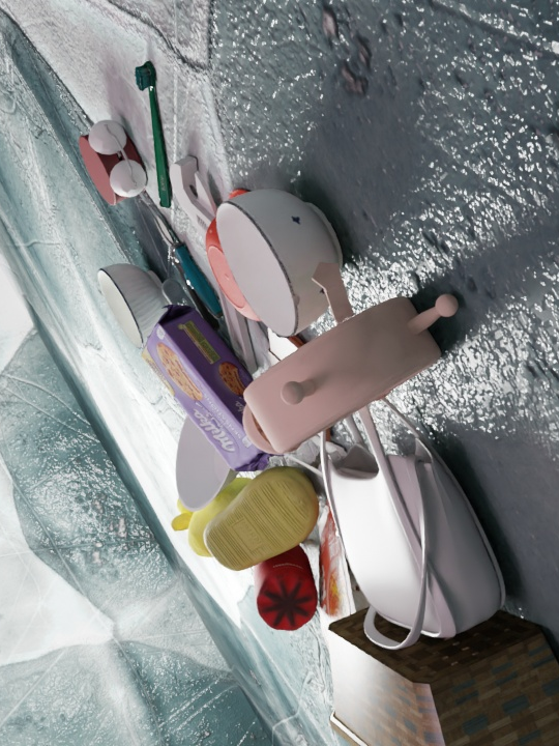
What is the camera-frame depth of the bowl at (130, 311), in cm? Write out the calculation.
Opposite edges: (101, 268), (143, 349)
Actual span across the view ≈ 12.1 cm
Span in pixels = √((143 - 101)² + (349 - 268)²) = 91 px
Focal length ≈ 950 px
Depth = focal length · actual span / span in pixels = 950 · 12.1 / 91 = 126.3 cm
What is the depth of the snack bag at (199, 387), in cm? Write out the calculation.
Opposite edges: (159, 318), (268, 460)
Actual span across the view ≈ 20.1 cm
Span in pixels = √((268 - 159)² + (460 - 318)²) = 179 px
Depth = focal length · actual span / span in pixels = 950 · 20.1 / 179 = 106.7 cm
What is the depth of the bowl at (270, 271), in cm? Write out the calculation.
Opposite edges: (248, 191), (309, 327)
Actual span across the view ≈ 11.3 cm
Span in pixels = √((309 - 248)² + (327 - 191)²) = 149 px
Depth = focal length · actual span / span in pixels = 950 · 11.3 / 149 = 72.0 cm
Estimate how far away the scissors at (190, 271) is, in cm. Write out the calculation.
Opposite edges: (151, 207), (221, 317)
Actual span across the view ≈ 14.7 cm
Span in pixels = √((221 - 151)² + (317 - 207)²) = 130 px
Depth = focal length · actual span / span in pixels = 950 · 14.7 / 130 = 107.4 cm
